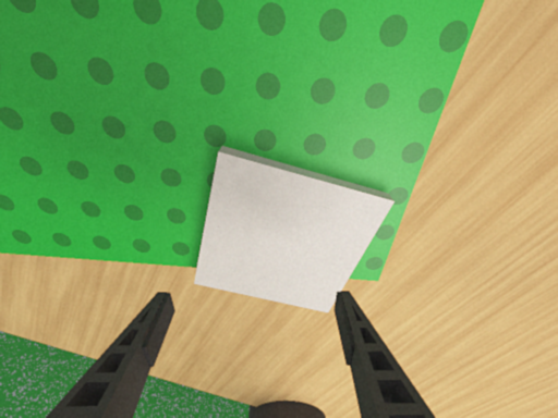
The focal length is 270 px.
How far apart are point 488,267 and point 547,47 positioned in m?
0.13

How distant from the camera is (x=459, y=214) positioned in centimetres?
16.7

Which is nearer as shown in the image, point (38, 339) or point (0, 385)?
point (38, 339)

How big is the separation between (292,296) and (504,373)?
0.23m

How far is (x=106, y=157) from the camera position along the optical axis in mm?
150

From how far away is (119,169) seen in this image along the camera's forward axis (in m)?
0.15

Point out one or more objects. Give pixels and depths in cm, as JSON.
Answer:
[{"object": "tile", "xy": [284, 231], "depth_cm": 16.2}]

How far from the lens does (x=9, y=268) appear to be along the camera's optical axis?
200 mm

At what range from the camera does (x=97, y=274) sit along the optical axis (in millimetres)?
201

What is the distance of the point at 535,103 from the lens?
0.438ft

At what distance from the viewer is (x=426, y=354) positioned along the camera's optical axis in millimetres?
243

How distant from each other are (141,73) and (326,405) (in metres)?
0.34

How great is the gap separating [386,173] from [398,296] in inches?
4.18

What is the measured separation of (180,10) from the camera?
0.12 meters

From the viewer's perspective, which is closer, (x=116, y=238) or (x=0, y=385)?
(x=116, y=238)

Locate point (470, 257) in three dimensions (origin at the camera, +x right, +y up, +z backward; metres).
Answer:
(0.129, -0.033, -0.185)

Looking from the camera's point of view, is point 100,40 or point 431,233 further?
point 431,233

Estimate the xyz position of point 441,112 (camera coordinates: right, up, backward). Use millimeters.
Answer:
(80, 47, -134)
